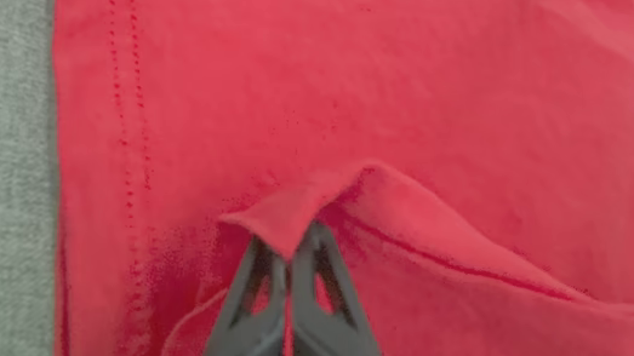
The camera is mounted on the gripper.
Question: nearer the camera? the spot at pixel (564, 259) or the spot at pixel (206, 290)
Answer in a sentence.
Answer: Of the two, the spot at pixel (564, 259) and the spot at pixel (206, 290), the one nearest the camera is the spot at pixel (206, 290).

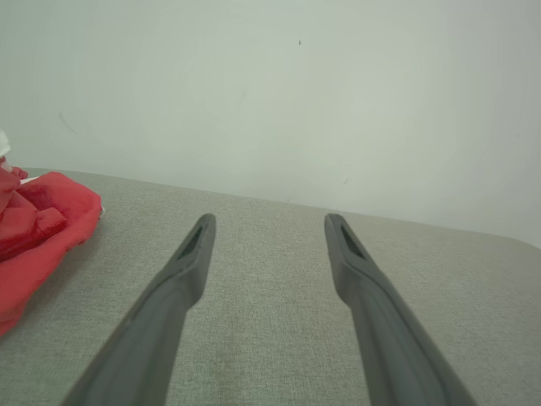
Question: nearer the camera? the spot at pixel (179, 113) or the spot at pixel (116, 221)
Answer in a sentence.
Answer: Of the two, the spot at pixel (179, 113) and the spot at pixel (116, 221), the one nearest the camera is the spot at pixel (116, 221).

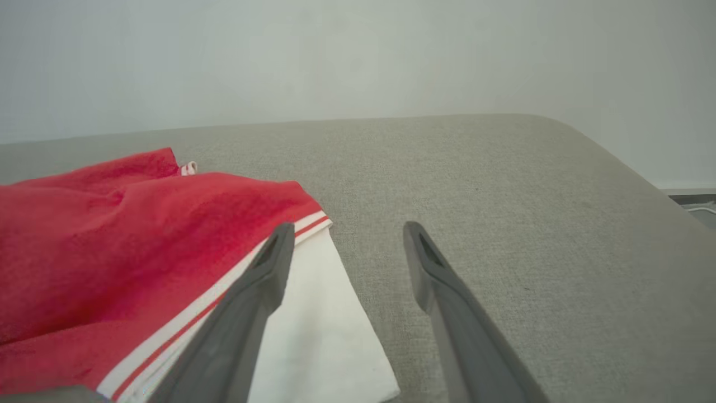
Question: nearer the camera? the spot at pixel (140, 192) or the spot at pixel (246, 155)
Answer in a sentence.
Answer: Of the two, the spot at pixel (140, 192) and the spot at pixel (246, 155), the one nearest the camera is the spot at pixel (140, 192).

